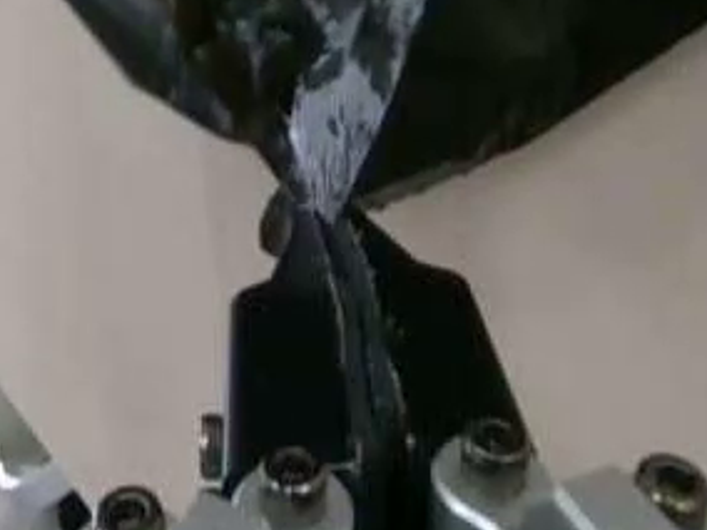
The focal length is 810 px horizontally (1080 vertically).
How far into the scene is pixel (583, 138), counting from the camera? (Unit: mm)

440

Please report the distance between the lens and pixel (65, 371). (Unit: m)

0.656

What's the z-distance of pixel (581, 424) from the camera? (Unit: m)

0.527

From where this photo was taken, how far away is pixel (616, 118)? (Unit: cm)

43.1

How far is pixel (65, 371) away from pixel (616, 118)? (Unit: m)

0.453

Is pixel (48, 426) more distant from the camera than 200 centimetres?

no

